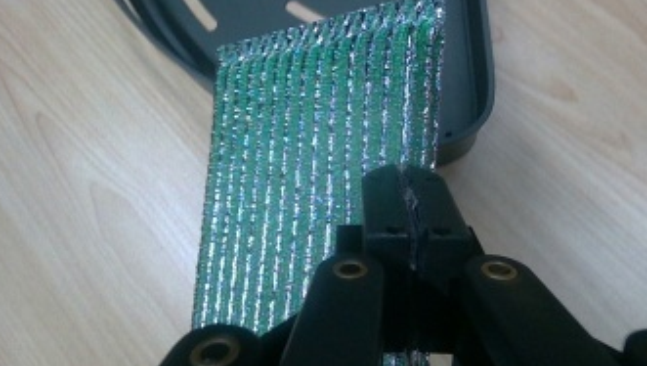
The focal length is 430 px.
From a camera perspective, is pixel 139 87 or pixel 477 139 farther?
pixel 139 87

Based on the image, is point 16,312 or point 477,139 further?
point 16,312

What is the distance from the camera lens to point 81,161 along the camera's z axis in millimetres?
256

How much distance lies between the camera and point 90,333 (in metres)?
0.234

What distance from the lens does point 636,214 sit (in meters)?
0.199

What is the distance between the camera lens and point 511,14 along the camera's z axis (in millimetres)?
231

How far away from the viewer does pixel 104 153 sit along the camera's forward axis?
0.835 ft

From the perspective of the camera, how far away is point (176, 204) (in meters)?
0.241

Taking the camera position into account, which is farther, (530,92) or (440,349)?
(530,92)

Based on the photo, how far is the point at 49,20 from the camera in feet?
0.920

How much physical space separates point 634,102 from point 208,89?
0.232 m

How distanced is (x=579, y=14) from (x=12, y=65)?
33.9 centimetres

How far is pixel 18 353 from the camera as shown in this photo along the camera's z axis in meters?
0.239

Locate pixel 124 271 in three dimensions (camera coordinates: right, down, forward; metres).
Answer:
(-0.107, 0.048, 0.238)

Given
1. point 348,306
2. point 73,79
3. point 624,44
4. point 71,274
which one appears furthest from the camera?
point 73,79

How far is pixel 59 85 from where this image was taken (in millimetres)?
269

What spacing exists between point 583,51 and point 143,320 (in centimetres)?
27.6

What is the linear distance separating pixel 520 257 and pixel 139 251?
201 millimetres

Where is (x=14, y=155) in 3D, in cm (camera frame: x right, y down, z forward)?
(-18.1, -1.6, 26.4)

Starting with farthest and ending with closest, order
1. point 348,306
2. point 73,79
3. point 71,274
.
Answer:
point 73,79
point 71,274
point 348,306

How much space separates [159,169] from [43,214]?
0.071 metres

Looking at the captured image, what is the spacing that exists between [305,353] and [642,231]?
213 millimetres

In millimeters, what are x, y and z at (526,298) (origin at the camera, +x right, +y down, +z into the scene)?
(31, 18, 63)
